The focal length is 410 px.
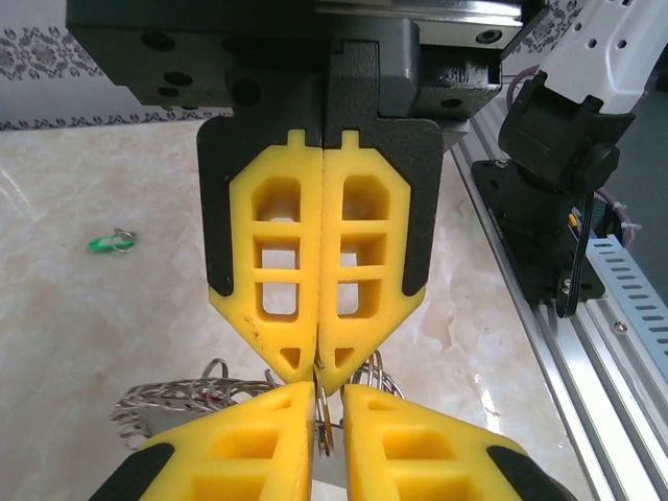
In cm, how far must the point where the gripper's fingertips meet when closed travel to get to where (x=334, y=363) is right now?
1.0

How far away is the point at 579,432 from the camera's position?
0.295 metres

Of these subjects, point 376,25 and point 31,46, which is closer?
point 376,25

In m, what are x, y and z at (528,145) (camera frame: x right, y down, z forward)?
(0.166, -0.089, 0.335)

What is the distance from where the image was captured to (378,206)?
0.098m

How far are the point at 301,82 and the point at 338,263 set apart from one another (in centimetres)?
4.0

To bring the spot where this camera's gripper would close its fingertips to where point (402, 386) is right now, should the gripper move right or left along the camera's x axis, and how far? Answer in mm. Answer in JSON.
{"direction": "right", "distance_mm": 58}

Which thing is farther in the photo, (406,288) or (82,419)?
(82,419)

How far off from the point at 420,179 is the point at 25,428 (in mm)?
365

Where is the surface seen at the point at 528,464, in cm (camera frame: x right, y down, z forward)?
(3.0, 3.1, 6.0)

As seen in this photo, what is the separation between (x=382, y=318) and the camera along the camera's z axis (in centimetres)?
9.9

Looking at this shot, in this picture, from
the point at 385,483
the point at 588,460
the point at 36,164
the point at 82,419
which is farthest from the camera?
the point at 36,164

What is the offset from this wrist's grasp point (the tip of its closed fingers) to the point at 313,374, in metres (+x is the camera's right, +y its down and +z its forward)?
(-0.004, -0.004, 0.009)

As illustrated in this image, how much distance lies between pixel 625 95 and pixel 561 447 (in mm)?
253

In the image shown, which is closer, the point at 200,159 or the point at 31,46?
the point at 200,159

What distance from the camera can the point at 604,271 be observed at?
387 millimetres

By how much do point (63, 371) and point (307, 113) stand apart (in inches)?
13.99

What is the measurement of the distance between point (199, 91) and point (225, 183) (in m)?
0.033

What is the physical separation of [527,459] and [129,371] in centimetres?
34.4

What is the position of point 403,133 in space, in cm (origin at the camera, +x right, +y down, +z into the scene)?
(1.6, -2.6, 8.8)

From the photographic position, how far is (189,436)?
0.067 metres

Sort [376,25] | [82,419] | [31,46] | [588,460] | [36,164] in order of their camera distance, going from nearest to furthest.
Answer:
[376,25] < [588,460] < [82,419] < [36,164] < [31,46]

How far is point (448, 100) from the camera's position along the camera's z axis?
117 mm

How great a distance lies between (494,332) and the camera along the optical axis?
1.148 feet

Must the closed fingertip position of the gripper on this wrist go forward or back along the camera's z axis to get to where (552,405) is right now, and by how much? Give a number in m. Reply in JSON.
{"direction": "forward", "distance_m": 0.214}

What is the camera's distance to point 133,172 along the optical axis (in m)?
0.511

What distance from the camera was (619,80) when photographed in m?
0.278
